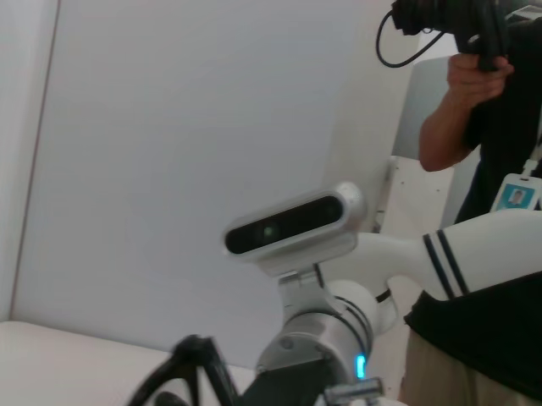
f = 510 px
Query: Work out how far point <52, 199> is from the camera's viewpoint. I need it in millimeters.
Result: Roughly 698 mm from the viewpoint.
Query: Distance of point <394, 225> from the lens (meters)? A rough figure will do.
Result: Its depth is about 1.37 m.
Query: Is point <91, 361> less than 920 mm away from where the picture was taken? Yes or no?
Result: yes
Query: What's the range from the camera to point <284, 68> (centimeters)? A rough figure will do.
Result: The camera is 67 cm from point <284, 68>.
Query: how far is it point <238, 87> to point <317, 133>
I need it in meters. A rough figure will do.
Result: Somewhere around 0.12 m.
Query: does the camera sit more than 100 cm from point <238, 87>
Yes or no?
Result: no
